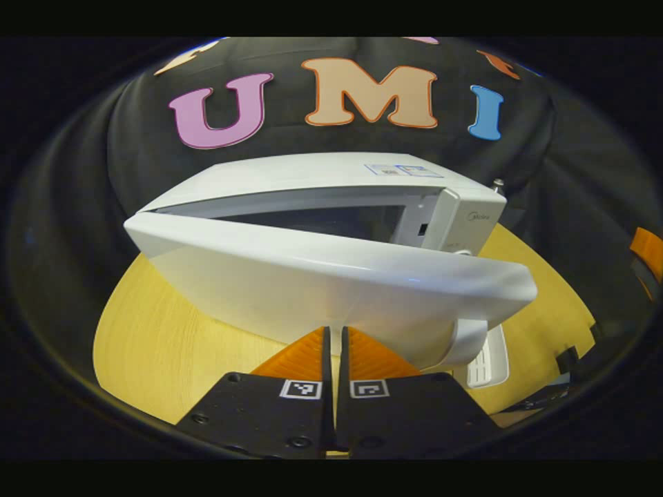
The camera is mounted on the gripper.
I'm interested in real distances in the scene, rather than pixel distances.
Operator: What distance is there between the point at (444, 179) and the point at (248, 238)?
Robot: The distance from the point at (444, 179) to the point at (248, 238) is 222 mm.
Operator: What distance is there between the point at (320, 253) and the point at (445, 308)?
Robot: The distance from the point at (320, 253) to the point at (445, 308) is 75 mm.
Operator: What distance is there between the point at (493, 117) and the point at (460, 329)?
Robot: The distance from the point at (493, 117) to the point at (460, 329) is 701 mm.
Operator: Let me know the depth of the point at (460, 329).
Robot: Relative to the camera, the point at (460, 329) sits at a depth of 104 mm.
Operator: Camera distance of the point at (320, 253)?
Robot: The camera sees the point at (320, 253) at a depth of 111 mm.
